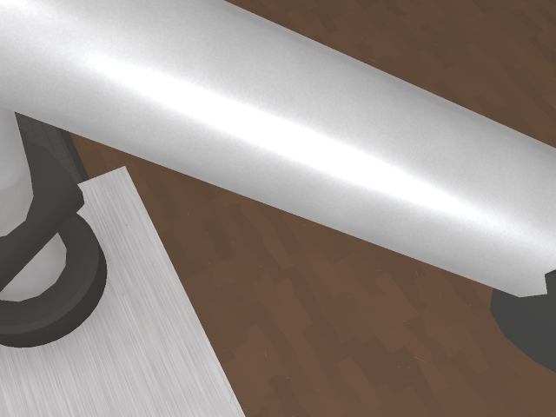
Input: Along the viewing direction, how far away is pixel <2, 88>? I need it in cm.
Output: roughly 19.1 cm
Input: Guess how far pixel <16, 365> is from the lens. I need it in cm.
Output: roughly 44.1 cm
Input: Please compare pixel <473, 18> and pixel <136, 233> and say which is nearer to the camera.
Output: pixel <136, 233>
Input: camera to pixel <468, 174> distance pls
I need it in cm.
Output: roughly 21.6 cm
